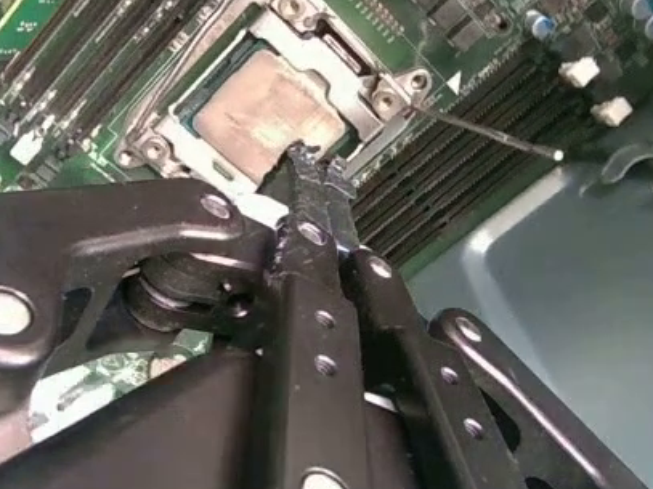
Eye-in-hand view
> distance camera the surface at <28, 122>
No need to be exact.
21 centimeters
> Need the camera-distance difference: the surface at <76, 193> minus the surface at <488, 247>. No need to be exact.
-16 centimeters
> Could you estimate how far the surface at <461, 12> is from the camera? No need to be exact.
21 centimeters
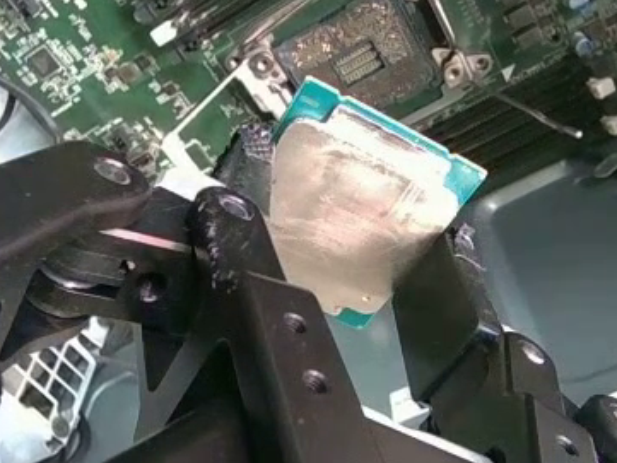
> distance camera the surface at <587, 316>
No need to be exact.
25 centimeters
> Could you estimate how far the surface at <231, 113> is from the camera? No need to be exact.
32 centimeters
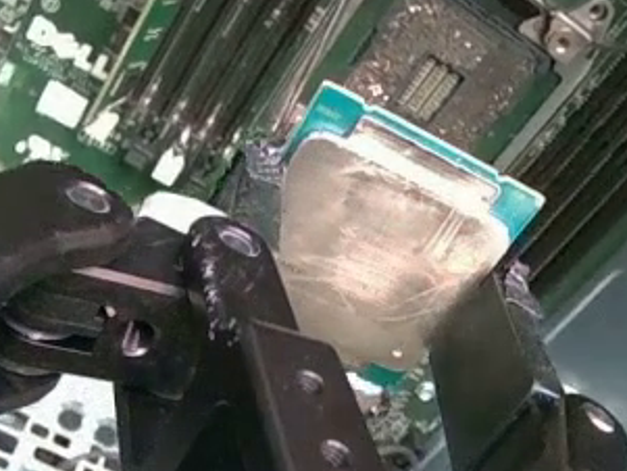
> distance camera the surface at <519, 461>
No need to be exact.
12 centimeters
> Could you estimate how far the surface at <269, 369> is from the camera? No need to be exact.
8 centimeters
